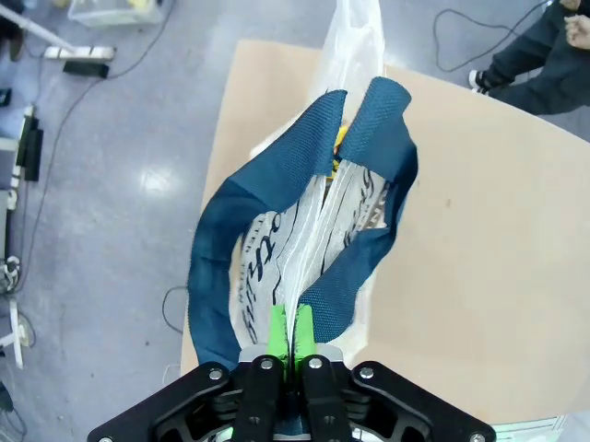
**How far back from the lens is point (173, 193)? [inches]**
Looks like 53.6 inches.

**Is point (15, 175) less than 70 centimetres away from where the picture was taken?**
No.

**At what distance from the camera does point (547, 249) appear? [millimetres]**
Around 478 millimetres.

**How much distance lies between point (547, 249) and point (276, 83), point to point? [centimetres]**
About 54.5 centimetres apart.

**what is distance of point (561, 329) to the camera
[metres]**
About 0.491 metres.

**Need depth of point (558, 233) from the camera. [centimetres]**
Around 47.3 centimetres.

